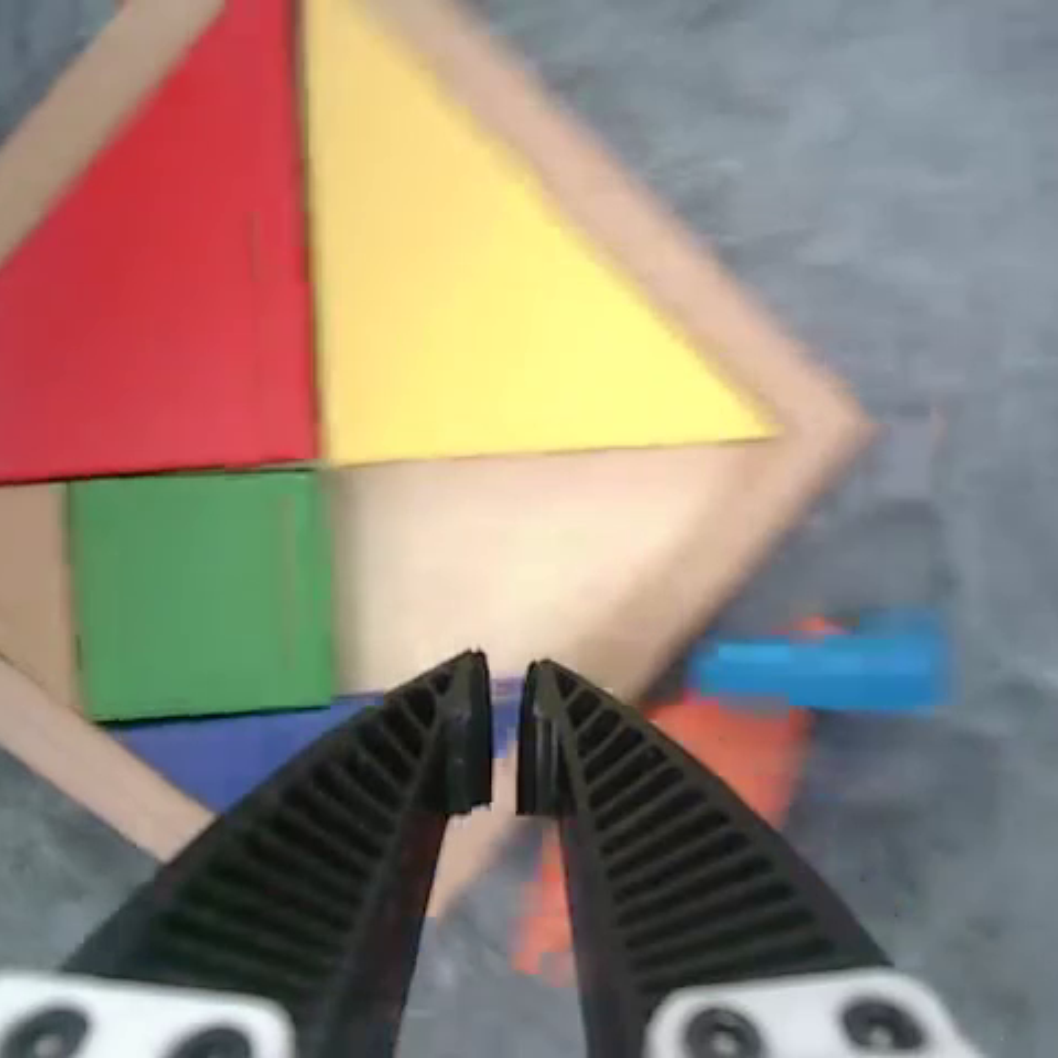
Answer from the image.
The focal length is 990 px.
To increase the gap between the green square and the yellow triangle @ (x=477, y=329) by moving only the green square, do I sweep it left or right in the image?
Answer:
Left.
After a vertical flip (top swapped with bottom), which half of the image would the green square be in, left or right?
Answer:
Left.
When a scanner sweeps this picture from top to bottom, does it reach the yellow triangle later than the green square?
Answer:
No.
